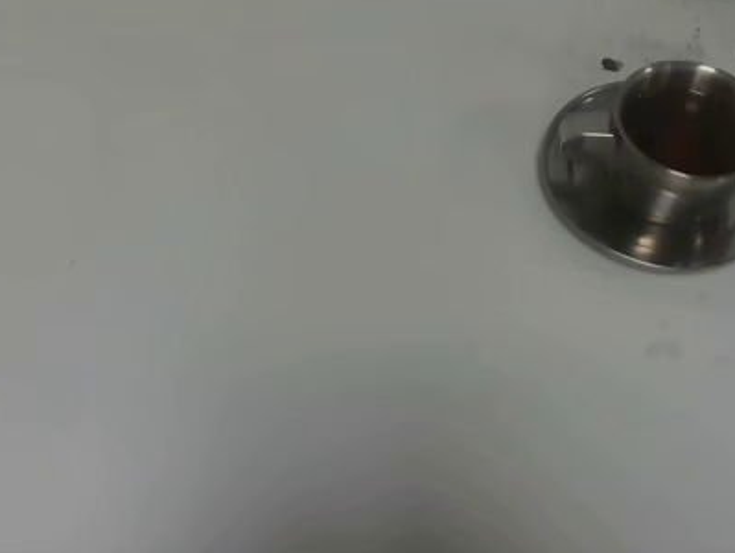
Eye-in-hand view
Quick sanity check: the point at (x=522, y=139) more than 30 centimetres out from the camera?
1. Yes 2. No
1.
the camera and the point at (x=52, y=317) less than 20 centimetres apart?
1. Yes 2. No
2.
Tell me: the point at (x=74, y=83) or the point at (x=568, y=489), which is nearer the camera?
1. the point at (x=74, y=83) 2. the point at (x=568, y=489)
2.
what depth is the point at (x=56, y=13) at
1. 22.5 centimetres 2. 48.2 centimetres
2.
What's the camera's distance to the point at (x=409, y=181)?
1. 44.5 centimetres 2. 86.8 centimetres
1.
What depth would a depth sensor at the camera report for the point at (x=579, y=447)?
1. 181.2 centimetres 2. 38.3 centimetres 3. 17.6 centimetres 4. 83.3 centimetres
2.
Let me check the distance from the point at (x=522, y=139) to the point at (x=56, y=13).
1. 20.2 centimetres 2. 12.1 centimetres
1.
